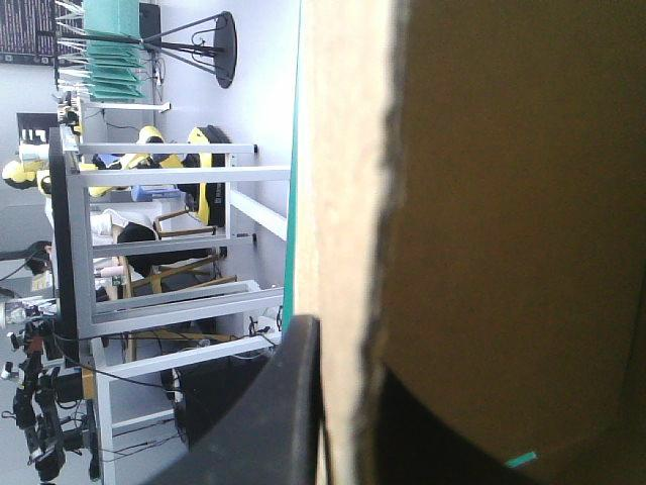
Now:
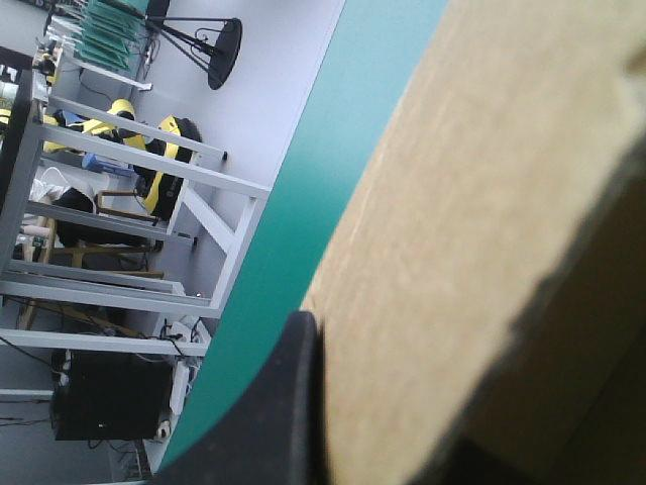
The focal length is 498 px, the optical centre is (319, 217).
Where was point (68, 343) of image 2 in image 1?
[170, 362]
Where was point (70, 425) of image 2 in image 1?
[197, 435]
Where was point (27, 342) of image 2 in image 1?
[134, 371]
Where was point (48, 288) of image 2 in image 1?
[137, 319]
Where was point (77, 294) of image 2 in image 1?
[163, 317]
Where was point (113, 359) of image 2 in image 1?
[215, 365]
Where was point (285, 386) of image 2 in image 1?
on the gripper
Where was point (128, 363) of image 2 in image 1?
[229, 365]
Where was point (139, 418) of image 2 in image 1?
hidden
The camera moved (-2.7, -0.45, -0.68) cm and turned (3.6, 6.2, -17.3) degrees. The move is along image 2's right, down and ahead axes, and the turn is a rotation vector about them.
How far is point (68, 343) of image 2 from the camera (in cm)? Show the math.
In image 1: (170, 362)
Lens distortion: small
Corrected for the turn = (170, 362) rotated by (-3.6, -6.2, 17.3) degrees = (62, 340)
Disparity in x = 62 - 68 = -6 px, too small to triangulate
Depth by eye ≈ 211.0 cm
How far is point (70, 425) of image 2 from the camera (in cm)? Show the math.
In image 1: (197, 435)
Lens distortion: small
Corrected for the turn = (197, 435) rotated by (-3.6, -6.2, 17.3) degrees = (65, 424)
Disparity in x = 65 - 70 = -5 px, too small to triangulate
Depth by eye ≈ 234.7 cm
